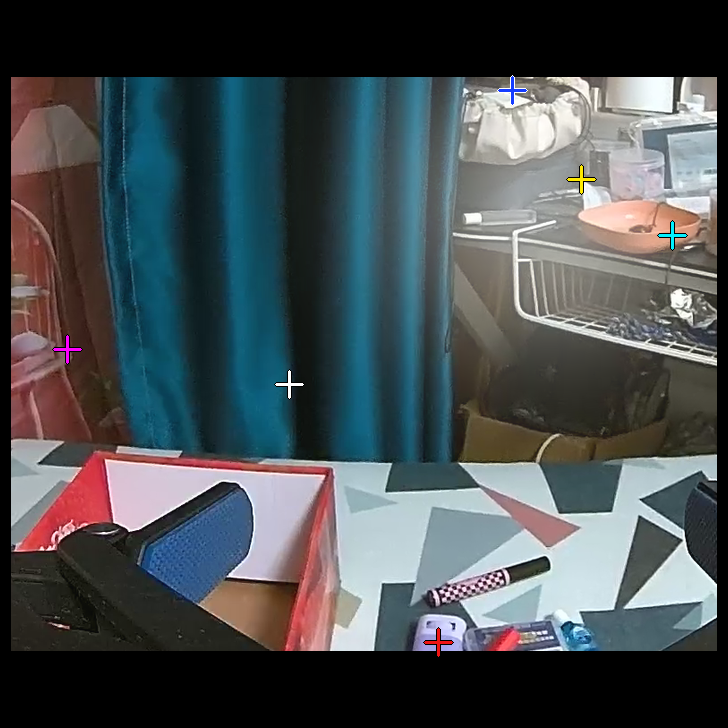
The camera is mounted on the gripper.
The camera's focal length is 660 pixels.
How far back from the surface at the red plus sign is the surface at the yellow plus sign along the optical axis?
44.8 centimetres
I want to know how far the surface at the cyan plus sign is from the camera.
74.5 centimetres
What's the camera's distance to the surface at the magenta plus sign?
127.3 centimetres
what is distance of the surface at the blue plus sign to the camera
90.7 centimetres
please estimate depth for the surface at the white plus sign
84.6 centimetres
